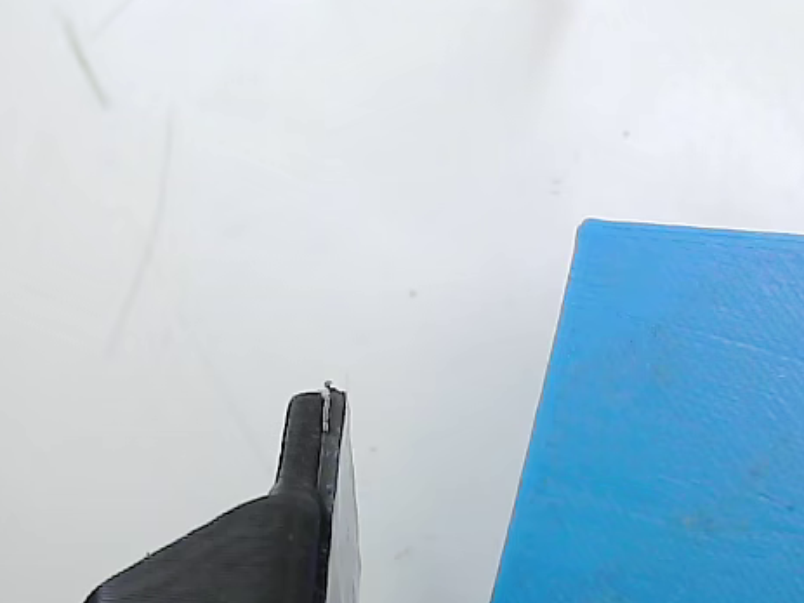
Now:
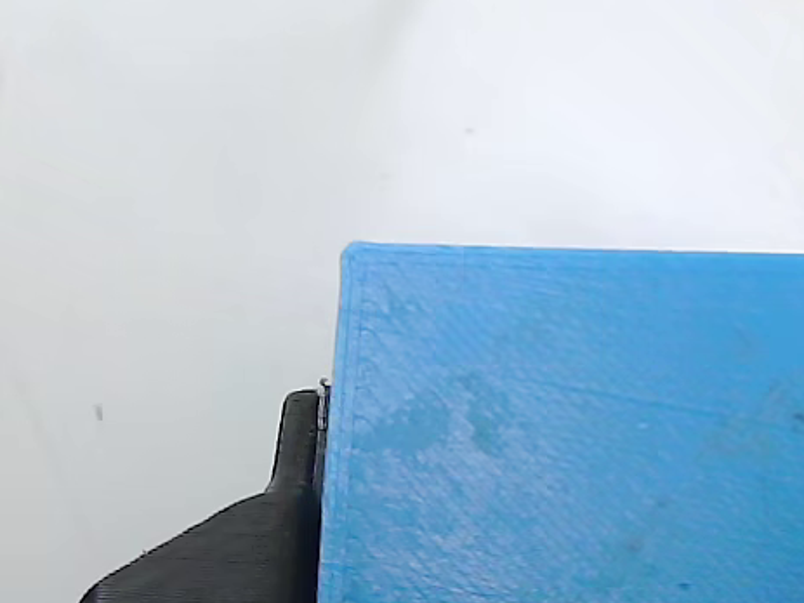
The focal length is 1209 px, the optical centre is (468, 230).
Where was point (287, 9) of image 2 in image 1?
[469, 34]
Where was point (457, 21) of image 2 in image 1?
[625, 34]
